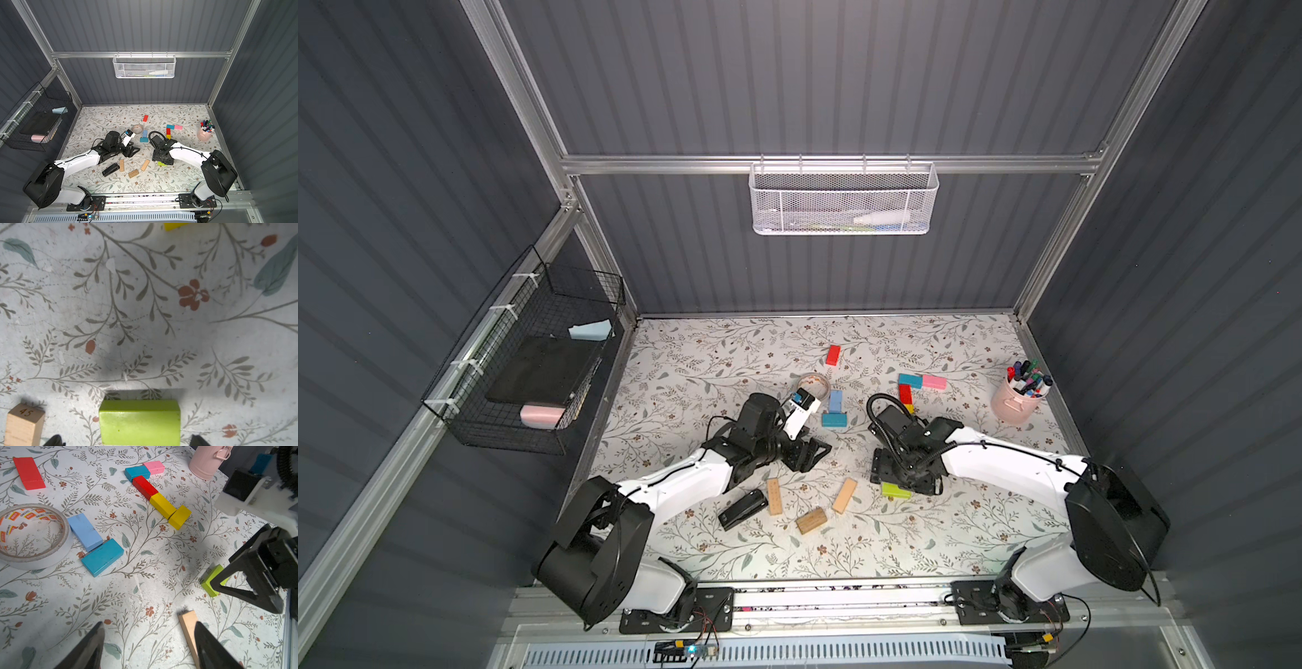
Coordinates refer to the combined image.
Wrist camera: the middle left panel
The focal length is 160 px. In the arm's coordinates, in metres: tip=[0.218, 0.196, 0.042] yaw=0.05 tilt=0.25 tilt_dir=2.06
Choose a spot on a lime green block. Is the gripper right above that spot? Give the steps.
Lime green block: at (140, 425)
Spot straight below the gripper: (132, 420)
Error right in the picture ≈ 0.006 m
Error up in the picture ≈ -0.003 m
Picture right, in the arm's axes = (cos(yaw), sin(yaw)) = (cos(0.05), sin(0.05)) = (0.999, 0.050)
Picture up, in the arm's axes = (-sin(yaw), cos(yaw)) = (-0.050, 0.999)
Move = error right × picture right + error up × picture up = 0.006 × (0.999, 0.050) + (-0.003) × (-0.050, 0.999) = (0.006, -0.003) m
Goal = tip + move = (0.218, 0.196) + (0.006, -0.003) = (0.224, 0.193) m
Distance to move = √(0.006² + (-0.003)²) = 0.007 m
Lined up (within 0.02 m)? 0.007 < 0.02, so yes
